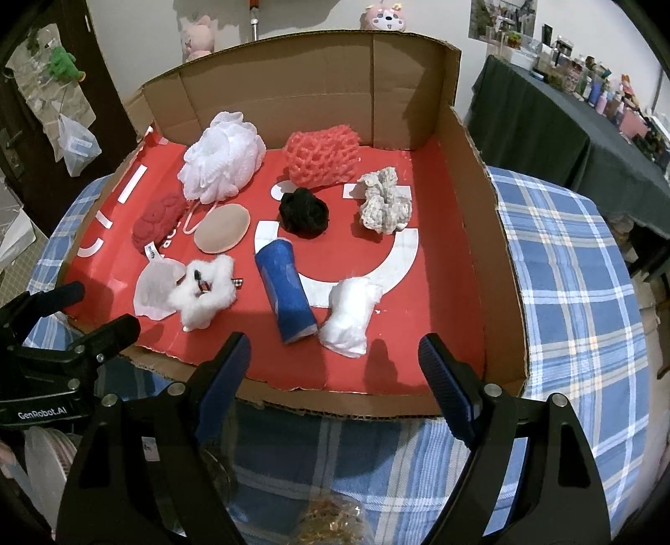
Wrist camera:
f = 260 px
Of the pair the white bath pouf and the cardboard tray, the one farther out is the white bath pouf.
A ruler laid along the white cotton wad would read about 50 millimeters.
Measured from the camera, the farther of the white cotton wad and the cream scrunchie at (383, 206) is the cream scrunchie.
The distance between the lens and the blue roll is 167 millimeters.
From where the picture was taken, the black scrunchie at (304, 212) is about 188 millimeters away.
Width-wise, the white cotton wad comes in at 26 millimeters.
